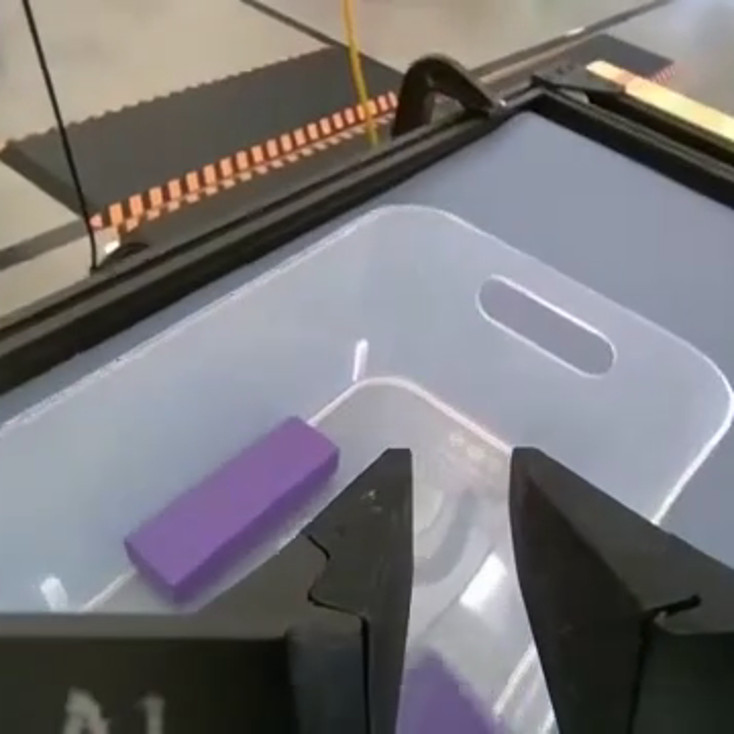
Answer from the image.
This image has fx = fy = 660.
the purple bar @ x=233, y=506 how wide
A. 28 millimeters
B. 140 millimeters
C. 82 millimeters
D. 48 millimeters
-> A
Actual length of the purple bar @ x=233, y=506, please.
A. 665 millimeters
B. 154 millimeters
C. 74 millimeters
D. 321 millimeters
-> C
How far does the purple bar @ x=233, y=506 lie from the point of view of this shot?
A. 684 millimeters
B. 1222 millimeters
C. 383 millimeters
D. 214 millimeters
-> D
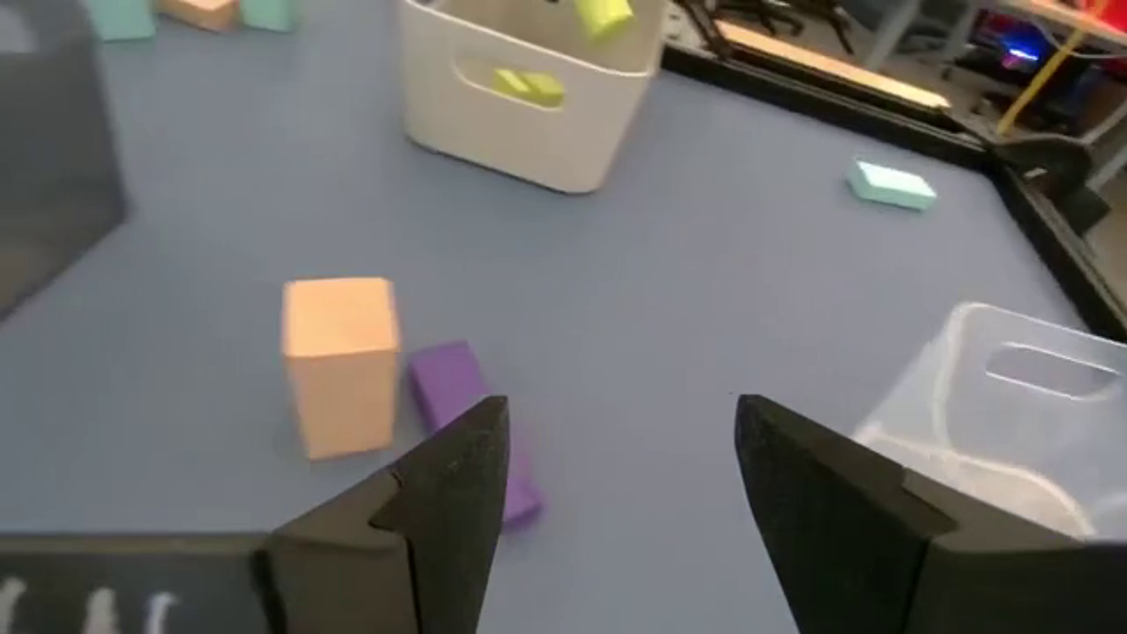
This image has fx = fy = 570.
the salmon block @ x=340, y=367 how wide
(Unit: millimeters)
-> 31 millimeters
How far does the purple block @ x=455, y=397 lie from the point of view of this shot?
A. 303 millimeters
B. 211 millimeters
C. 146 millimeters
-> B
